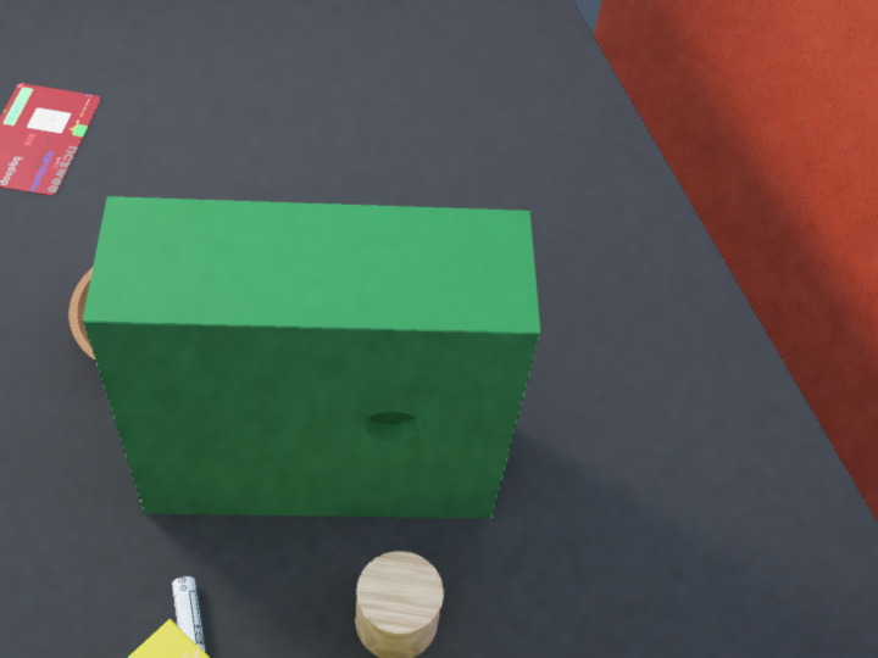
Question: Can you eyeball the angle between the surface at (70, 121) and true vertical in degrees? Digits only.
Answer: 90

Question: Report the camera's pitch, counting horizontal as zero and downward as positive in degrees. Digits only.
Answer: 55

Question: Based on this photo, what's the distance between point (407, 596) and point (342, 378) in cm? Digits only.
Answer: 11.2

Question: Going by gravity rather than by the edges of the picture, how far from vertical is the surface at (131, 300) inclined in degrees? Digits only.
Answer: 90

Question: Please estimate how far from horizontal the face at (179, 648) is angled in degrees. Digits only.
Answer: 0

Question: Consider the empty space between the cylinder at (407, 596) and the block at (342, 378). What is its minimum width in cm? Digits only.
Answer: 3.4

